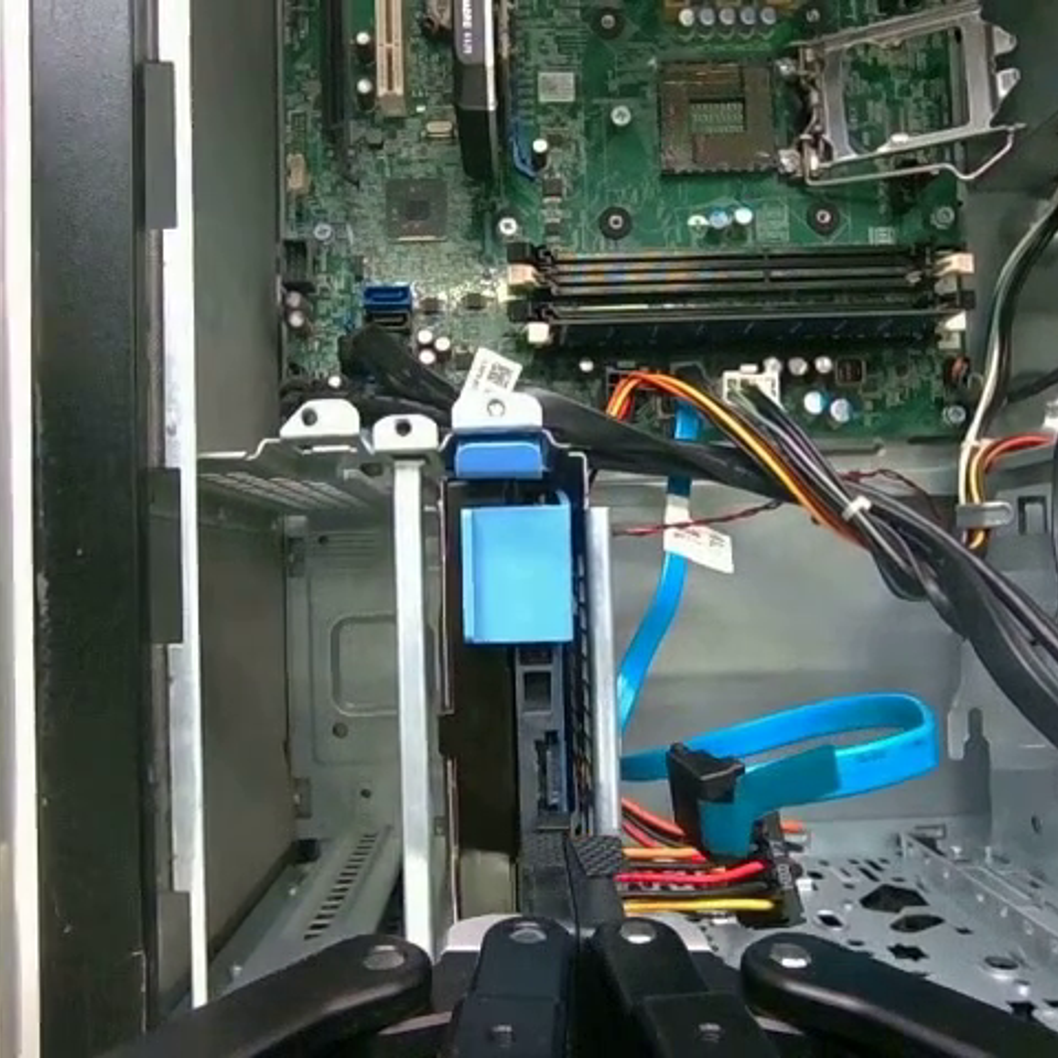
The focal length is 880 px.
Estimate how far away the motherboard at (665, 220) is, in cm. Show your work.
Physical size ≈ 24.1 cm
Edges: (285, 220), (957, 220)
Size in the image = 957 − 285 = 672 px
Distance from the camera = focal length × physical size / size in the image = 880 × 24.1 / 672 = 31.6 cm
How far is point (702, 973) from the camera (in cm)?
10.6
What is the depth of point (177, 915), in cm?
15.6
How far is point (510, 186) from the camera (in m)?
0.314
